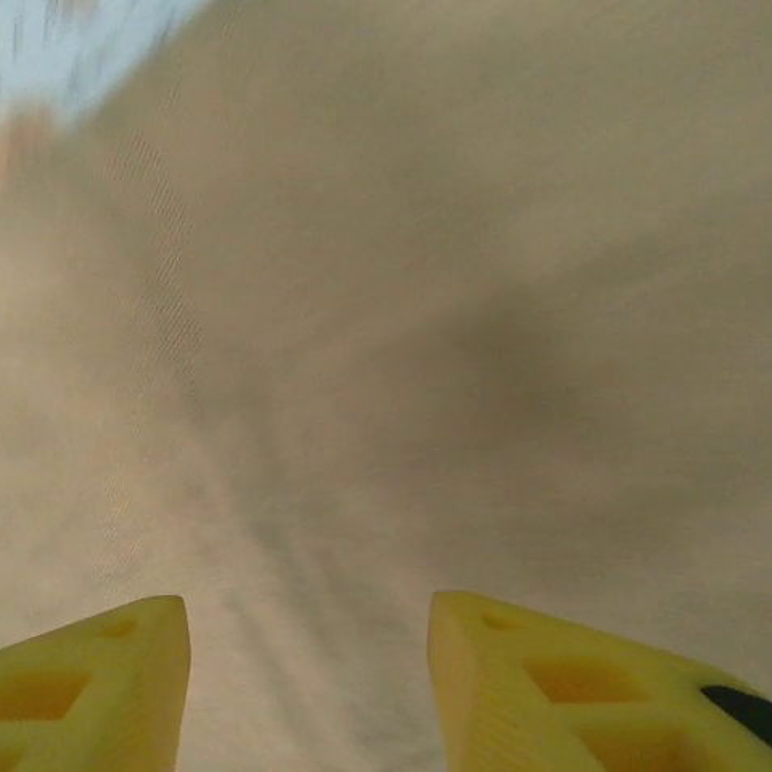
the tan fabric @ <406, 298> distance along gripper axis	7 cm
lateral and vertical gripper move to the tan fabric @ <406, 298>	2 cm right; 3 cm up
